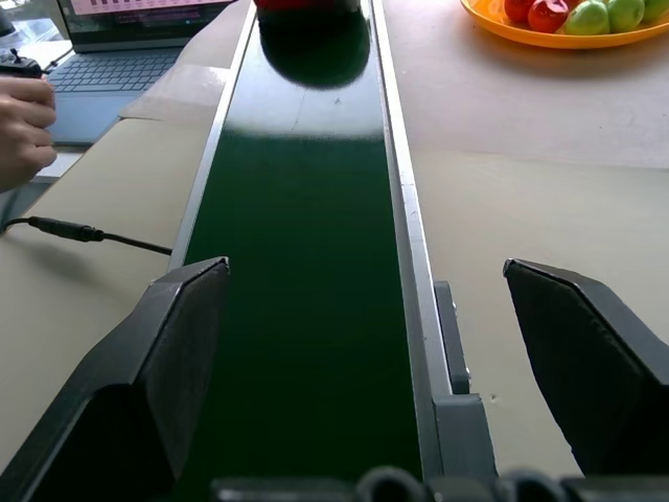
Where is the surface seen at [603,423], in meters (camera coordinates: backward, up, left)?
(-0.066, -0.028, -0.044)

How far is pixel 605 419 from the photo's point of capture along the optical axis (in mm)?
66

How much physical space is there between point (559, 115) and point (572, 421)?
26.0cm

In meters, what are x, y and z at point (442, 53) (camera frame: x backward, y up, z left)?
(-0.354, 0.172, -0.094)

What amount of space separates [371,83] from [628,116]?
0.18 metres

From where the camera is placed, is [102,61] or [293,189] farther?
[102,61]

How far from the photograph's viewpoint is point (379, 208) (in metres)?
0.16

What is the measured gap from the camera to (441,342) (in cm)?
12.4

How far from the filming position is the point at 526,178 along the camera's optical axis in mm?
237

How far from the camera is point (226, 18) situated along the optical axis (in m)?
0.47

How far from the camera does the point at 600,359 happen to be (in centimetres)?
6.7

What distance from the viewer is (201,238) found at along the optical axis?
6.42 inches

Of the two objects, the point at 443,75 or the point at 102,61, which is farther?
the point at 102,61

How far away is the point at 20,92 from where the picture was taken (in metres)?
0.30

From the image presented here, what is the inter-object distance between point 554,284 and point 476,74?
29.2 cm

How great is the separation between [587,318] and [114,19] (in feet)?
2.82

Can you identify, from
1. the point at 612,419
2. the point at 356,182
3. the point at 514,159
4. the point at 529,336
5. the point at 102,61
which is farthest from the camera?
the point at 102,61

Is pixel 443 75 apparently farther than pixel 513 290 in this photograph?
Yes

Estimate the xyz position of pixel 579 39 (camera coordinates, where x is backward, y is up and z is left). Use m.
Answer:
(-0.314, 0.164, -0.190)

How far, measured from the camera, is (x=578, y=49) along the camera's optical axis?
0.33 m

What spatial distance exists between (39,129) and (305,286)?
28.5 centimetres

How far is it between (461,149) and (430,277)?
154 mm

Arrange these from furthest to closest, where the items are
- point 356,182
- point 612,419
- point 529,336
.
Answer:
point 356,182 → point 529,336 → point 612,419
